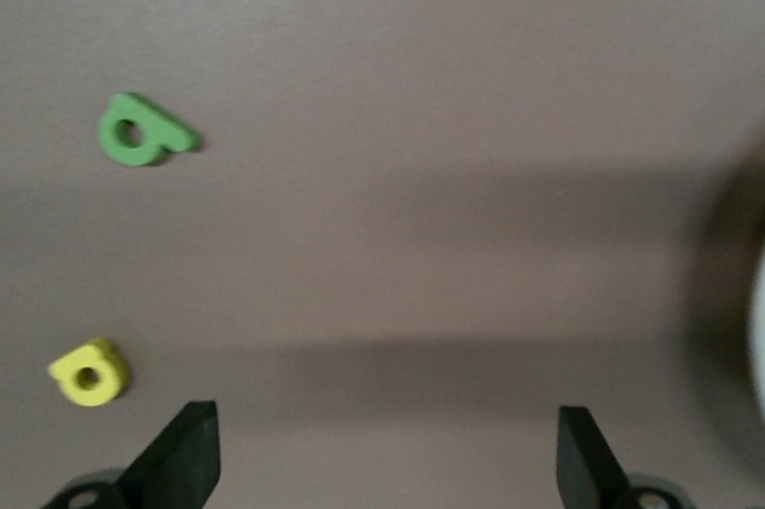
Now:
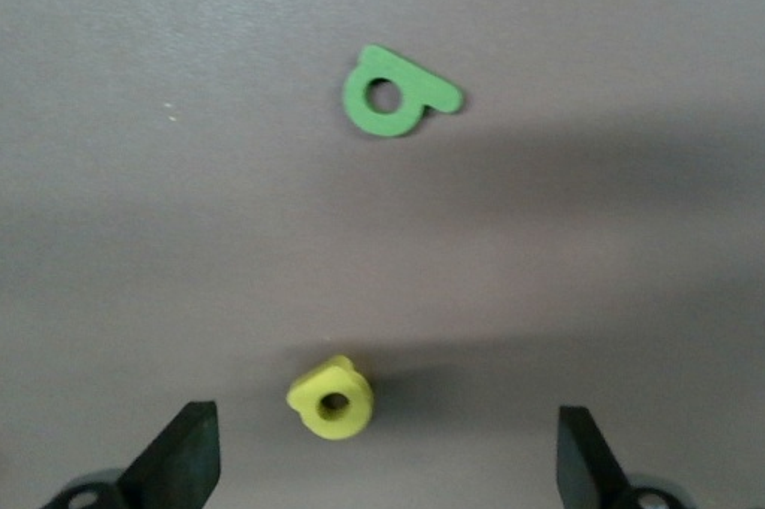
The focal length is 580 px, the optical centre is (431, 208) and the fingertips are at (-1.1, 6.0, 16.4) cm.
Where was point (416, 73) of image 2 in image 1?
[155, 119]
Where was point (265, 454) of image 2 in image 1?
[24, 413]
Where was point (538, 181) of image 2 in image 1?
[254, 212]
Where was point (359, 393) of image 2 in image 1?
[112, 369]
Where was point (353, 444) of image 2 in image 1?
[101, 411]
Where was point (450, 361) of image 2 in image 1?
[189, 352]
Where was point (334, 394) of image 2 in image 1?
[89, 369]
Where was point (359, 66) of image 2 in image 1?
[110, 109]
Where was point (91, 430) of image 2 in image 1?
out of view
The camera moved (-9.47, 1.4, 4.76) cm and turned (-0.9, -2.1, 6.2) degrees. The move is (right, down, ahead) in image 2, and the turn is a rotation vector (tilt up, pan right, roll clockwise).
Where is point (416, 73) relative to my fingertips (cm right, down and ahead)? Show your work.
Match in image 1: (155, 119)
Lens distortion: small
Corrected for the turn = (155, 119) rotated by (0.9, 2.1, -6.2) degrees = (172, 140)
Shift in x = 172 - 416 = -244 px
Pixels from centre = 172 - 431 = -259 px
Depth = (focal length × move right - pixels from centre × move ahead) / shift = (580 × (-9.47) - (-259) × 4.76) / (-244) = (-5492.6 - (-1232.84)) / (-244) = -4259.76 / (-244) = 17.5 cm
Right of the camera = (x - centre x) × depth / focal length = (416 - 431) × 17.5 / 580 = -0.5 cm
Down from the camera = (y - centre y) × depth / focal length = (73 - 208) × 17.5 / 580 = -4.1 cm
Offset = (right, down, depth) - fingertips = (-0.5, -4.1, 17.5) - (-1.1, 6.0, 16.4) = (0.6, -10.1, 1.1) cm
Would the fingertips close on that exact spot? no
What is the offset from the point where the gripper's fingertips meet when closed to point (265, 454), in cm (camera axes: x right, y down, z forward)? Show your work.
Match in image 1: (24, 413)
Lens distortion: small
Corrected for the turn = (24, 413) rotated by (0.9, 2.1, -6.2) degrees = (80, 438)
Shift in x = 80 - 265 = -185 px
Pixels from centre = 80 - 431 = -351 px
Depth = (focal length × move right - pixels from centre × move ahead) / shift = (580 × (-9.47) - (-351) × 4.76) / (-185) = (-5492.6 - (-1670.76)) / (-185) = -3821.84 / (-185) = 20.7 cm
Right of the camera = (x - centre x) × depth / focal length = (265 - 431) × 20.7 / 580 = -5.9 cm
Down from the camera = (y - centre y) × depth / focal length = (454 - 208) × 20.7 / 580 = 8.8 cm
Offset = (right, down, depth) - fingertips = (-5.9, 8.8, 20.7) - (-1.1, 6.0, 16.4) = (-4.8, 2.8, 4.3) cm
Would the fingertips close on that exact spot? no
